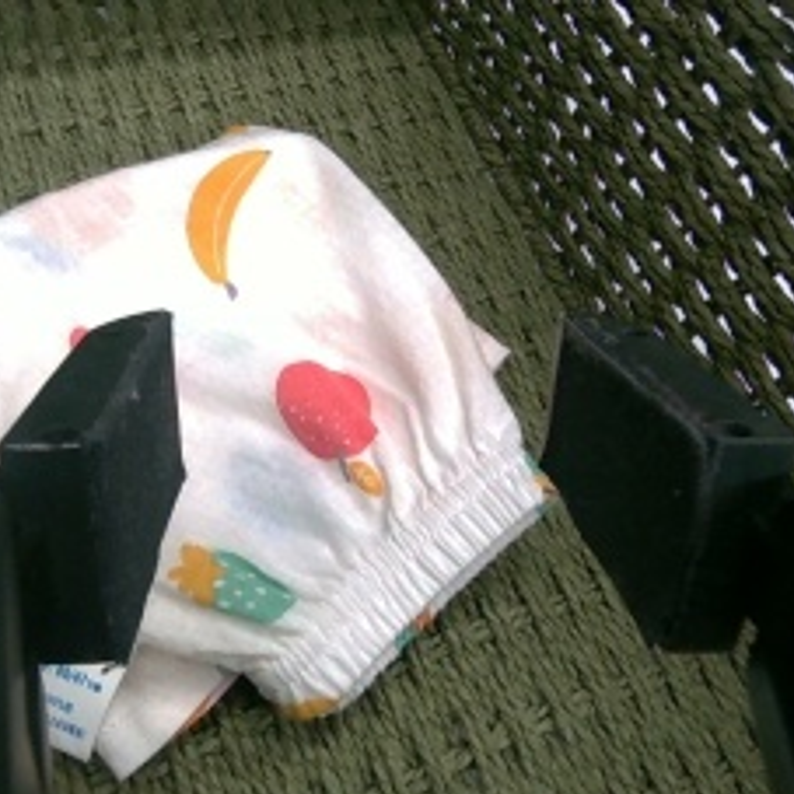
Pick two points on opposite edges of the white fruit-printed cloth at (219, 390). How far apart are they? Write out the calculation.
Physical span ≈ 14.8 cm
Edges: (107, 175), (370, 681)
Span in pixels = √((370 − 107)² + (681 − 175)²) = 570 px
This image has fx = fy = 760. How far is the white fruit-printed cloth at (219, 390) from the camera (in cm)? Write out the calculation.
Distance from the camera = focal length × physical span / span in pixels = 760 × 14.8 / 570 = 19.7 cm
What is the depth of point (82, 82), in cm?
25.6
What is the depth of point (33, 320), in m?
0.182
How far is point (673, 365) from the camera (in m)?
0.094
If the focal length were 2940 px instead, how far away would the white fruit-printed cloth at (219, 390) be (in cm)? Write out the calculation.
Distance from the camera = focal length × physical span / span in pixels = 2940 × 14.8 / 570 = 76.3 cm
